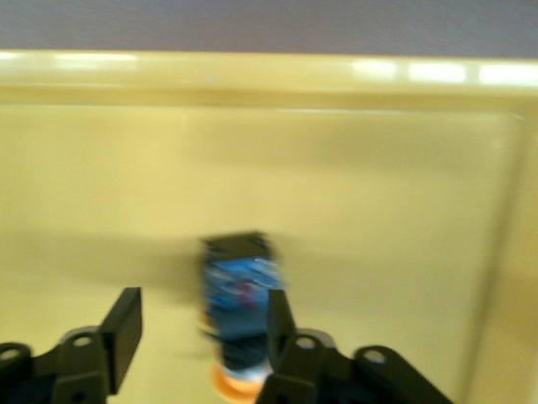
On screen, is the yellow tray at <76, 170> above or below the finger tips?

In the photo, the yellow tray at <76, 170> is above the finger tips.

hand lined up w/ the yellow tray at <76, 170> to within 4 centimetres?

no

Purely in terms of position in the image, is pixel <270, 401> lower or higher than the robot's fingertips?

Pixel <270, 401> is lower in the image.

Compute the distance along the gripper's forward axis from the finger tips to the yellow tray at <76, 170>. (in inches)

Close to 1.2 inches.

